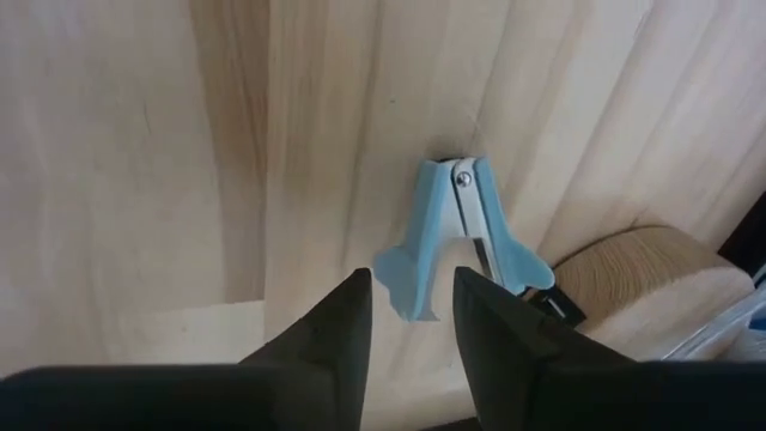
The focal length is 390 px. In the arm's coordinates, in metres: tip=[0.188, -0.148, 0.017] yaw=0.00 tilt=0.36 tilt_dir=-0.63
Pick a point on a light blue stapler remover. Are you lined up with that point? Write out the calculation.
Light blue stapler remover: at (456, 208)
Going straight down, the gripper lands at: (404, 261)
Error right in the picture ≈ 0.018 m
Error up in the picture ≈ 0.014 m
Picture right, in the arm's axes = (cos(yaw), sin(yaw)) = (cos(0.00), sin(0.00)) = (1.000, 0.000)
Picture up, in the arm's axes = (-sin(yaw), cos(yaw)) = (0.000, 1.000)
Move = error right × picture right + error up × picture up = 0.018 × (1.000, 0.000) + 0.014 × (0.000, 1.000) = (0.018, 0.014) m
Target = tip + move = (0.188, -0.148) + (0.018, 0.014) = (0.206, -0.134) m
Length of the move = √(0.018² + 0.014²) = 0.023 m
Lined up (within 0.02 m)? 0.023 ≥ 0.02, so no
